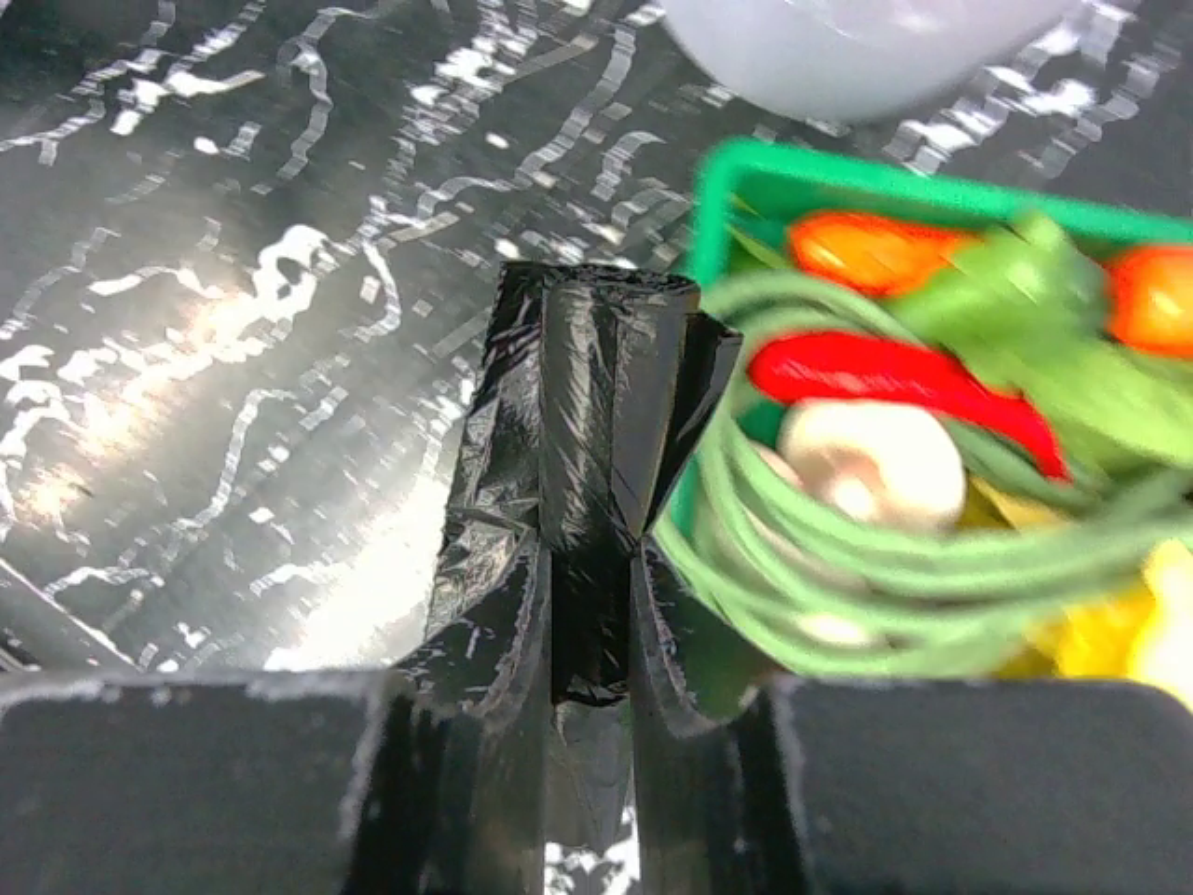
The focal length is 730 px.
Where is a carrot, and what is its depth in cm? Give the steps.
Location: (880, 256)
Edge pixels: (789, 239), (939, 268)
Apparent size = √((939 − 789)² + (268 − 239)²) = 153 px
Physical size ≈ 6.5 cm
Distance from the camera = focal length × physical size ÷ apparent size = 730 × 6.5 ÷ 153 = 31.0 cm
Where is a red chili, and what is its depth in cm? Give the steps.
Location: (796, 368)
Edge pixels: (761, 350), (1050, 429)
Apparent size = √((1050 − 761)² + (429 − 350)²) = 300 px
Physical size ≈ 13.0 cm
Distance from the camera = focal length × physical size ÷ apparent size = 730 × 13.0 ÷ 300 = 31.6 cm
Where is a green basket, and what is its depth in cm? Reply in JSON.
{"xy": [785, 181], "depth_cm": 29.9}
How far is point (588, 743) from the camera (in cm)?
13.6
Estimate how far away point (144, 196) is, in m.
0.314
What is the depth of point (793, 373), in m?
0.305
